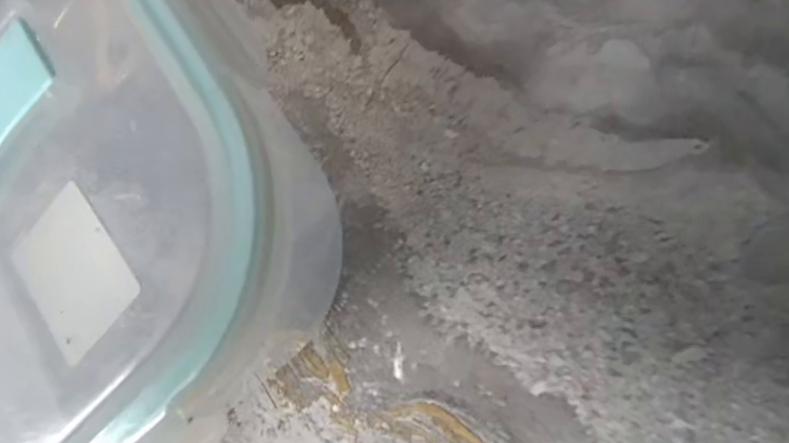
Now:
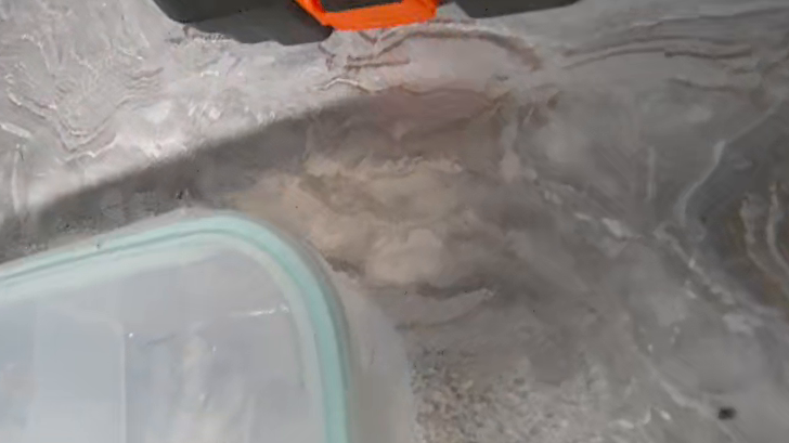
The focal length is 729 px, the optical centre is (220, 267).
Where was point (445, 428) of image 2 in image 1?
[595, 305]
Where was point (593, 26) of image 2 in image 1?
out of view
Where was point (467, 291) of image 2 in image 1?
[669, 138]
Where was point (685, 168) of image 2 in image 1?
out of view
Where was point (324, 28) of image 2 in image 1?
out of view
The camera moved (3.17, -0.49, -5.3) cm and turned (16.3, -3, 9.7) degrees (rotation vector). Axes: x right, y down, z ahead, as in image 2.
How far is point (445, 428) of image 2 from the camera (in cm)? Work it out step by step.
Match in image 1: (595, 305)
Lens distortion: small, but non-square pixels can throw off triangulation
Estimated depth ≈ 20.0 cm
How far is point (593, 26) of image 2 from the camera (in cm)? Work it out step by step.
Match in image 1: out of view, so can't triangulate
Estimated depth ≈ 20.1 cm
